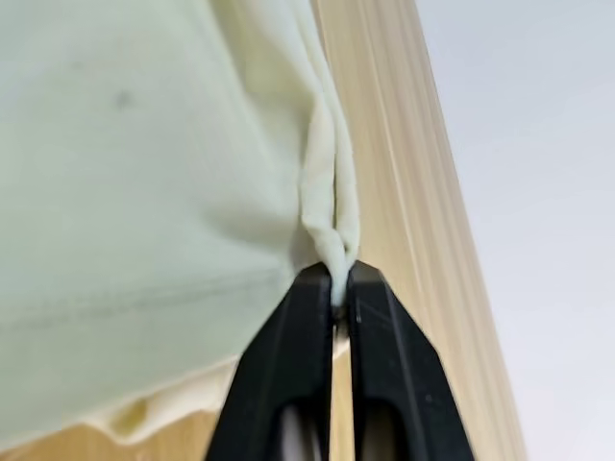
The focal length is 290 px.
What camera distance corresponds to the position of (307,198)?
91mm

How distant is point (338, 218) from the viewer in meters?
0.09

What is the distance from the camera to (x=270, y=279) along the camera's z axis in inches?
3.81

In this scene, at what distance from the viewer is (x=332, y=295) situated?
7.5 cm

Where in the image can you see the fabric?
(145, 173)

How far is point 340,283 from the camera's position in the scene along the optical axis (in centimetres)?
7.8

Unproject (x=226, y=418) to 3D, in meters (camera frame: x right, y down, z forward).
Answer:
(-0.016, 0.031, 0.054)

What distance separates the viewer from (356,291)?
0.07m

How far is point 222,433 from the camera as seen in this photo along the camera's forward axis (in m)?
0.05

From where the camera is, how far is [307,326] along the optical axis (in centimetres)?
6.3
